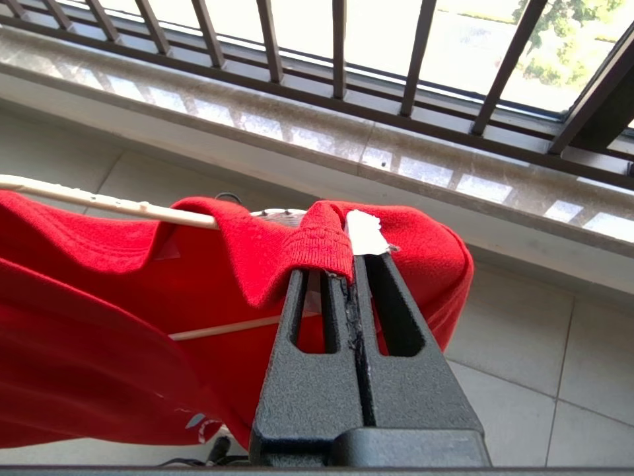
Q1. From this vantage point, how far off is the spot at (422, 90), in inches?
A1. 32.4

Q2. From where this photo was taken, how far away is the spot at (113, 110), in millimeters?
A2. 1022

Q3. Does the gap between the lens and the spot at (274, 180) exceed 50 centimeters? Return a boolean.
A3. True

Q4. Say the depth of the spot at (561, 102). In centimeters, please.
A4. 76.4

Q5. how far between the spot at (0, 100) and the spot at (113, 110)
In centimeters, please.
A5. 52.1

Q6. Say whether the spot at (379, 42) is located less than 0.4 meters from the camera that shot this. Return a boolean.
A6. False

